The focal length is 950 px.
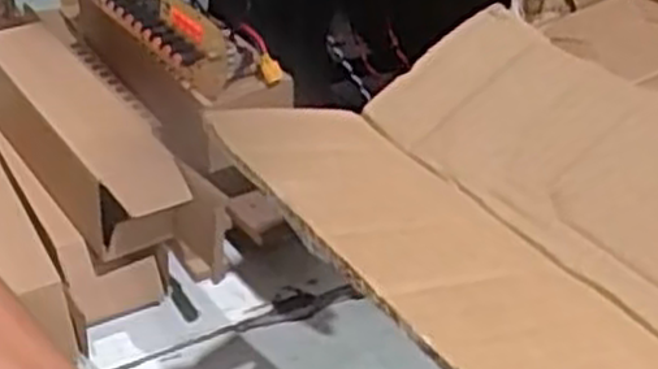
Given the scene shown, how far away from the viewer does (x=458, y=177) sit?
47.9 cm

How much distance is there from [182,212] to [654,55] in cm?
42.1

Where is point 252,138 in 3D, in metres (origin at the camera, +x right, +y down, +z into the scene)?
(-0.037, -0.022, 0.462)

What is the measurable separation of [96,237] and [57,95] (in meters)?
0.15

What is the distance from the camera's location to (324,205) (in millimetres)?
419

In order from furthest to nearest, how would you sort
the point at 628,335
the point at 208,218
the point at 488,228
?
the point at 208,218 → the point at 488,228 → the point at 628,335

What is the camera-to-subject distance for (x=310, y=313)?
909 millimetres

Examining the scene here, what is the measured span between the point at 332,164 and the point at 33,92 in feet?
1.69

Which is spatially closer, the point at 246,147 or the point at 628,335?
the point at 628,335

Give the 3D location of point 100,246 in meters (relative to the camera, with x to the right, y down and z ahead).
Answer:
(-0.205, 0.056, 0.841)

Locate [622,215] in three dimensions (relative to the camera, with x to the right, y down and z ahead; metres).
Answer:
(0.125, 0.013, 0.436)

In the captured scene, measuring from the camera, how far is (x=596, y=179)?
451mm

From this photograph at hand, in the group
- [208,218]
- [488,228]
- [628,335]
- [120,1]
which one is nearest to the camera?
[628,335]

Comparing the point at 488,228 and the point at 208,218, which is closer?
the point at 488,228

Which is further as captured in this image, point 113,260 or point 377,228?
point 113,260

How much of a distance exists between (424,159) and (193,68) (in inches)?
15.09

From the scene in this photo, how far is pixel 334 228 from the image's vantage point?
1.321ft

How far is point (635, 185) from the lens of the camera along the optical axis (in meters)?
0.44

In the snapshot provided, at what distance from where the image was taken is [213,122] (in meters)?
0.46

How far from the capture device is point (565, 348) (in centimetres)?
37.0

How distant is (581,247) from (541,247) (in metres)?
0.02

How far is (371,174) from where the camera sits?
0.46 meters

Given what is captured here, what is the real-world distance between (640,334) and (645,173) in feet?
0.27
